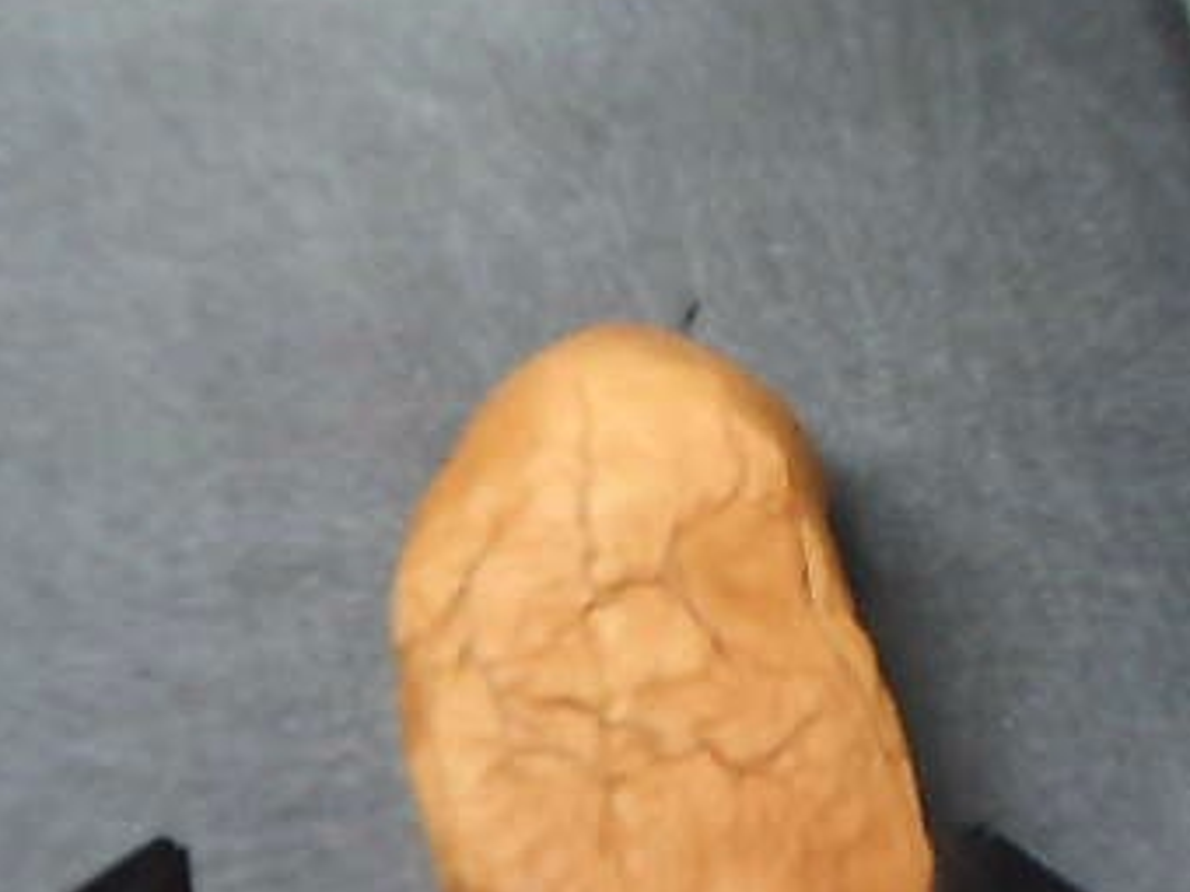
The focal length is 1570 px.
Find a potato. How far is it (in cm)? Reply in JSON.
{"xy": [656, 743], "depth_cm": 14.8}
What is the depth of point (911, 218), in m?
0.215
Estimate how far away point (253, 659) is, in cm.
19.6
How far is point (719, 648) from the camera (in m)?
0.151
